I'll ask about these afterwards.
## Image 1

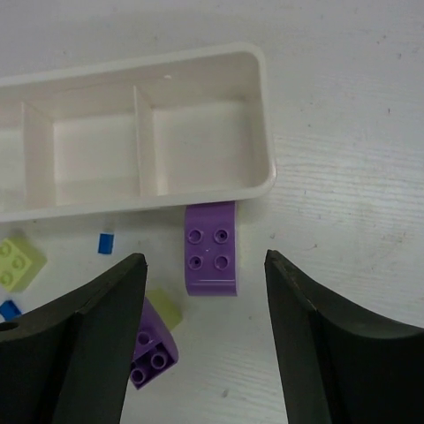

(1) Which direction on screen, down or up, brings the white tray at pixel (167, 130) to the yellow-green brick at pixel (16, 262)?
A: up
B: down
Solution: B
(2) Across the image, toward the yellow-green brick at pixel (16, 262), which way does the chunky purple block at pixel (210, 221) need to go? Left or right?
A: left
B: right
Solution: A
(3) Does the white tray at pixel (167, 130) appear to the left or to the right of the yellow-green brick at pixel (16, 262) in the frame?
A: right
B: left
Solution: A
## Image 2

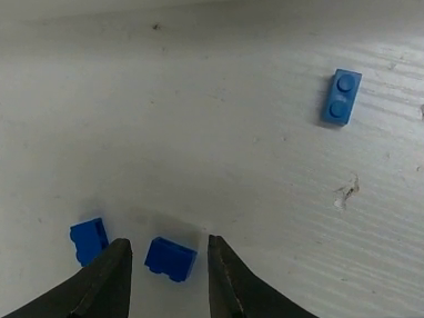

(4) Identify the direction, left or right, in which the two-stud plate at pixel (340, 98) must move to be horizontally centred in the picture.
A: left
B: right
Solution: A
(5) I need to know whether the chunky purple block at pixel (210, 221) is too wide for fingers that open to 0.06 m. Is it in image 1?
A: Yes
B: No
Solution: B
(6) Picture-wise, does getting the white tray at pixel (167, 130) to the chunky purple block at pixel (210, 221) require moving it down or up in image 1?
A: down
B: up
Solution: A
